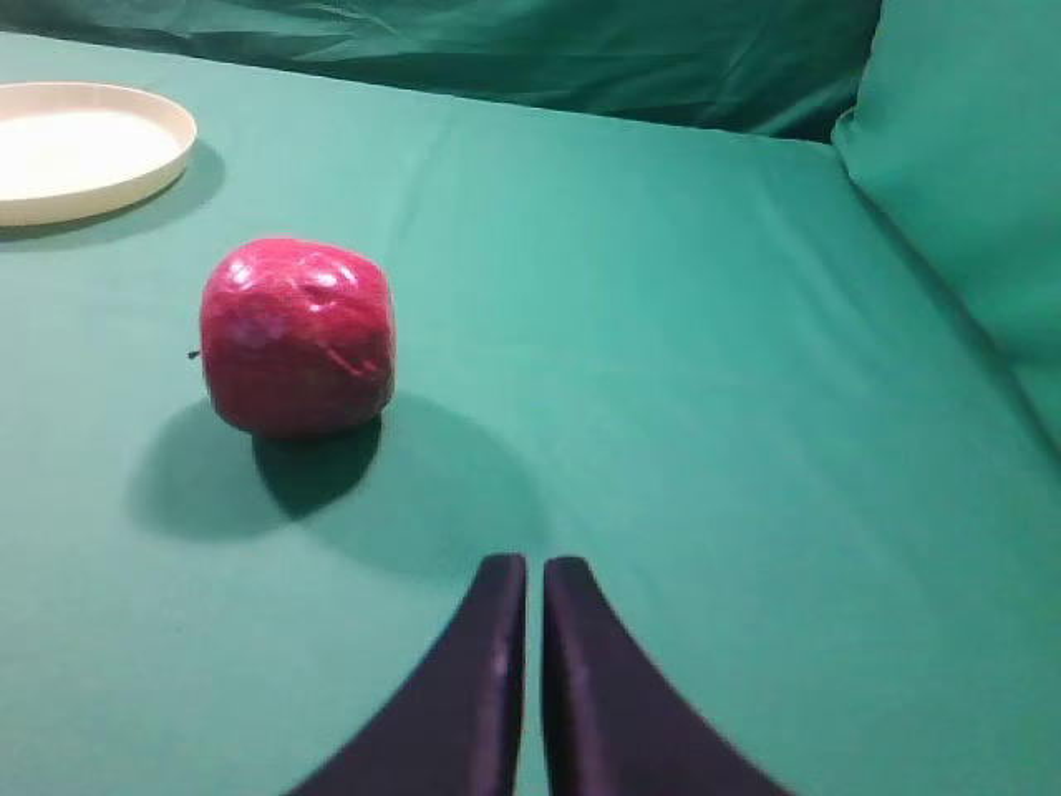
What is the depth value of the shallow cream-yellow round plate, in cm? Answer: 52.8
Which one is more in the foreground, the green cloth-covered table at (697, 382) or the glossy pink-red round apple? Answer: glossy pink-red round apple
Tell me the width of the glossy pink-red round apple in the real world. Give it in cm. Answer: 6.8
